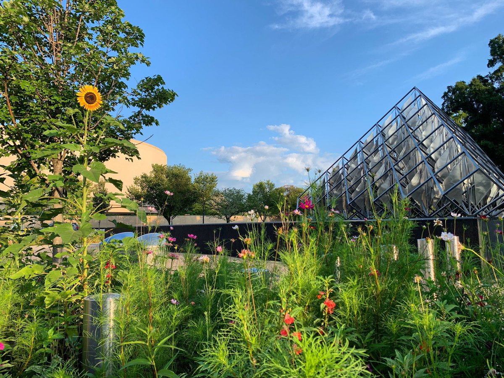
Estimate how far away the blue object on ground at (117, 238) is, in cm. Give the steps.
Endpoints: (103, 241), (134, 234)
True size ≈ 36.2 cm
Size in pixels = √((134 - 103)² + (241 - 234)²) = 32 px
Focal length ≈ 300 px
Depth = focal length × true size / size in pixels = 300 × 36.2 / 32 = 339.4 cm
